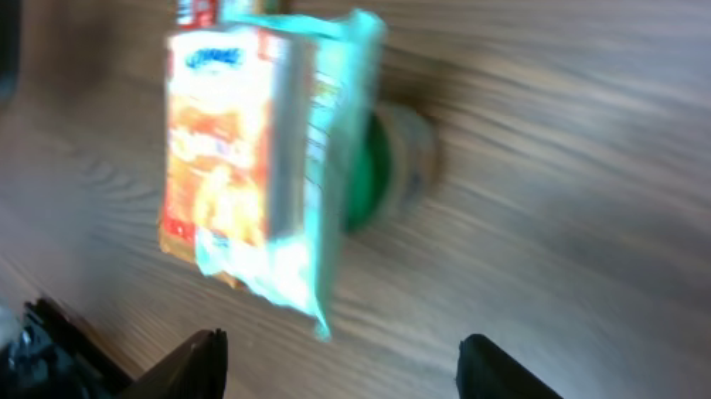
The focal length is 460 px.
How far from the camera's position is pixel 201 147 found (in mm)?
165

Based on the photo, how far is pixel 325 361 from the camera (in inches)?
12.66

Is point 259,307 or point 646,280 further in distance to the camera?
point 259,307

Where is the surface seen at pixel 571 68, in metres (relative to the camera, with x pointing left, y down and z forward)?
(-0.102, -0.062, 0.218)

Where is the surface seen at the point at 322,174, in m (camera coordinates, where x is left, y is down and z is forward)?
(0.013, -0.009, 0.171)

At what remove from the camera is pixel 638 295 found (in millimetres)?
216

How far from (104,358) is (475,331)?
0.409 m

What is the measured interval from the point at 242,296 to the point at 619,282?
255 millimetres

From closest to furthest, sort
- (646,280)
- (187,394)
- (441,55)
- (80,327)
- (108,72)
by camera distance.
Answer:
1. (187,394)
2. (646,280)
3. (441,55)
4. (108,72)
5. (80,327)

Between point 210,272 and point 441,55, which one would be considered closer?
point 210,272

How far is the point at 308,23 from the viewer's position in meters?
0.168

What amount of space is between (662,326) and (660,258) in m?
0.032

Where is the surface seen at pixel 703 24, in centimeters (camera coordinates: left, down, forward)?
(-14.4, -7.3, 19.1)

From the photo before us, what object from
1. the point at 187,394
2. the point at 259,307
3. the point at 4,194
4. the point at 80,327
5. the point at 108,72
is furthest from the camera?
the point at 4,194

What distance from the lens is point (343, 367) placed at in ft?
1.028

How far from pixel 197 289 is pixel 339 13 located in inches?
9.86

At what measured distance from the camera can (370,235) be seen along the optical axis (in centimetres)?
28.9

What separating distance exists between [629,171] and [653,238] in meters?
0.032

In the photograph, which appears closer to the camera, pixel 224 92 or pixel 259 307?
pixel 224 92

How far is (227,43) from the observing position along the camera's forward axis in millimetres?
153

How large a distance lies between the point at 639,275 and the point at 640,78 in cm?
8.9

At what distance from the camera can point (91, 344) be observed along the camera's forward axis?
490mm

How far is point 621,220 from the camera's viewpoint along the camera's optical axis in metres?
0.216
